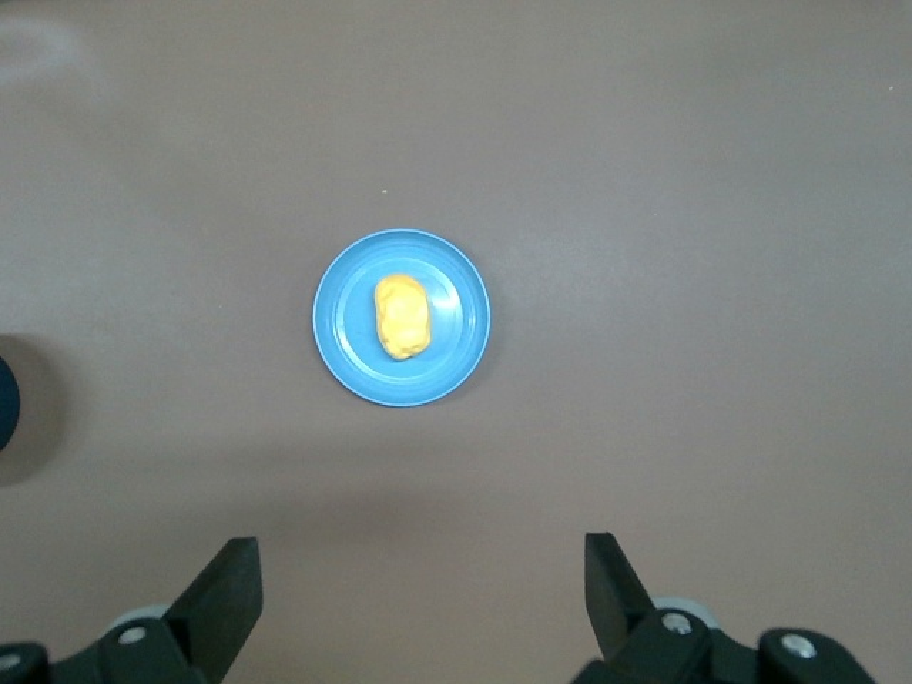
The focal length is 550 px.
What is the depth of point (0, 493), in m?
0.633
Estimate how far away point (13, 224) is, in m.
0.632
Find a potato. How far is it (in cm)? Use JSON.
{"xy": [402, 315], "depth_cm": 59.0}
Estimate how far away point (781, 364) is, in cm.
64.0
